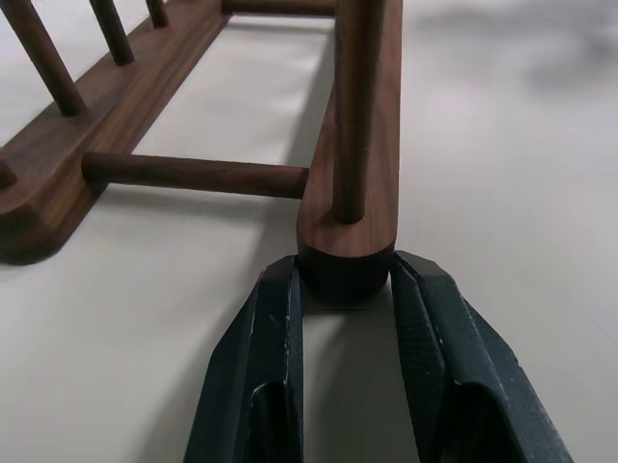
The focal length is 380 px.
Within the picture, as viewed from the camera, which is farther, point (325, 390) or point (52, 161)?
point (52, 161)

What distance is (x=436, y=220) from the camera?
0.120 meters

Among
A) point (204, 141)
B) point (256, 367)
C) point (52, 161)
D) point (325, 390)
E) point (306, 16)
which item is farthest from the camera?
point (306, 16)

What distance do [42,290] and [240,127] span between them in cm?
8.8

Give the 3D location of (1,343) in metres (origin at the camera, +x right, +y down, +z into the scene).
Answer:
(-0.077, 0.028, 0.094)

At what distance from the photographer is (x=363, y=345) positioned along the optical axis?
92mm

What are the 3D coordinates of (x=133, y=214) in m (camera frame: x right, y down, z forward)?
(-0.056, -0.005, 0.121)

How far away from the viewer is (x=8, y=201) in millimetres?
99

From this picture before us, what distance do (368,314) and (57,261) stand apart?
90mm

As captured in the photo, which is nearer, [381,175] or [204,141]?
[381,175]

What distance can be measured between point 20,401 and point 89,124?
0.083 metres

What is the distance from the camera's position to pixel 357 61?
6.1cm

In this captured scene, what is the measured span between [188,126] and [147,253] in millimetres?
63

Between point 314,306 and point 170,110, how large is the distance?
110 millimetres

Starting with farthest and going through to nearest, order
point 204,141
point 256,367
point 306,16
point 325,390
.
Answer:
point 306,16
point 204,141
point 325,390
point 256,367

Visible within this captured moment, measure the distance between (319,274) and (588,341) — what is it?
0.228ft

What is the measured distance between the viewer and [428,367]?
0.067m

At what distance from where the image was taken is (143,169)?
0.381 feet

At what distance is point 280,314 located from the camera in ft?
0.243

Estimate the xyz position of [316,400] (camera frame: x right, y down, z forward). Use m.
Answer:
(0.001, 0.038, 0.084)

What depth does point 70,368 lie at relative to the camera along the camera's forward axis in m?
0.090

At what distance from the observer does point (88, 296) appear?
0.102m

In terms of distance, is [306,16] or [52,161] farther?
[306,16]
